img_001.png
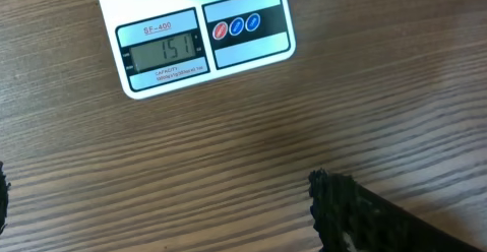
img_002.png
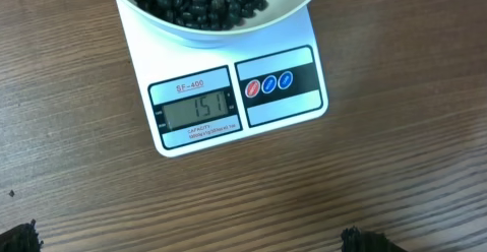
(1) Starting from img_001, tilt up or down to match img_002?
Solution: up
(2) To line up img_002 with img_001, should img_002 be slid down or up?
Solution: up
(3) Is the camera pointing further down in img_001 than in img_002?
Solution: yes
